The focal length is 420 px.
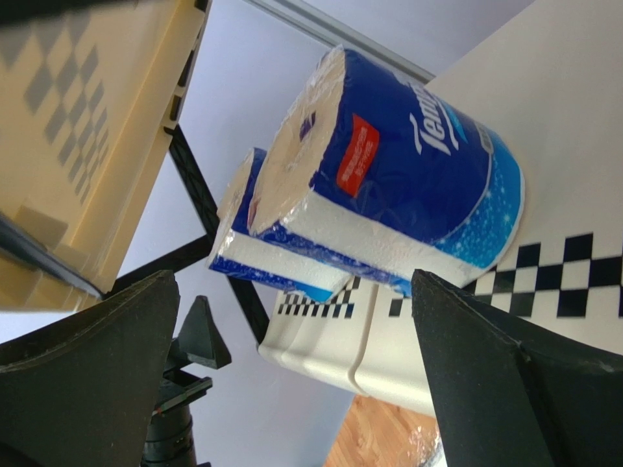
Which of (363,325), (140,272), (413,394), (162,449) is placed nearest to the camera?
(413,394)

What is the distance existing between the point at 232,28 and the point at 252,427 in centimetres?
62.7

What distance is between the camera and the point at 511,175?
206mm

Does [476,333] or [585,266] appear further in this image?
[585,266]

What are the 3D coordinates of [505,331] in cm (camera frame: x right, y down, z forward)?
(4.1, 2.1, 9.0)

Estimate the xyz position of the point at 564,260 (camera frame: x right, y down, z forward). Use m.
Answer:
(0.107, 0.011, 0.180)

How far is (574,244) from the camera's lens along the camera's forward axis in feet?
0.586

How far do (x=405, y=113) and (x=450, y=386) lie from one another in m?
0.115

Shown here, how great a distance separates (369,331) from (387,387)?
51mm

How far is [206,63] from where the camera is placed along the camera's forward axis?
23.79 inches

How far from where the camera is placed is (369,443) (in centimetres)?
63.0

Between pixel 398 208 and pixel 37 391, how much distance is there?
5.81 inches

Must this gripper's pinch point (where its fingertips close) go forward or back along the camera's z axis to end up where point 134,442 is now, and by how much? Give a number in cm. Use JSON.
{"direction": "back", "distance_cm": 4.0}

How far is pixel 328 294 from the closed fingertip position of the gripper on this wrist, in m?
0.221

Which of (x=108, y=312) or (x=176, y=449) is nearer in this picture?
(x=108, y=312)

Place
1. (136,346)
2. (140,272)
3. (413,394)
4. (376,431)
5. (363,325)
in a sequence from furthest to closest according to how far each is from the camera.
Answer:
(376,431) > (140,272) > (363,325) > (413,394) > (136,346)

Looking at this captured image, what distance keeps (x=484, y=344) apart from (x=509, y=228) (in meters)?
0.132

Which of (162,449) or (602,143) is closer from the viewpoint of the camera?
(602,143)

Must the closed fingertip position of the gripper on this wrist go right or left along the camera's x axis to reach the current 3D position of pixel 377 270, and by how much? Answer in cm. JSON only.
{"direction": "right", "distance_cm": 4.0}

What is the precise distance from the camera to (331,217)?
0.600 ft

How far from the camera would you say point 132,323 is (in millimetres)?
108

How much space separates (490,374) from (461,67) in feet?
0.908

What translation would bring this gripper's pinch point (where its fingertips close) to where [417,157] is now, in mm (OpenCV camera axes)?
(52, -49, 32)

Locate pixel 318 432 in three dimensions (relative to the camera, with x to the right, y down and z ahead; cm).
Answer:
(1.1, 34.6, 72.5)

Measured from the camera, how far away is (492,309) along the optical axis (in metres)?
0.104

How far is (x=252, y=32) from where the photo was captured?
62.4 cm

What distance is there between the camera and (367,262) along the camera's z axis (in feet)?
0.678
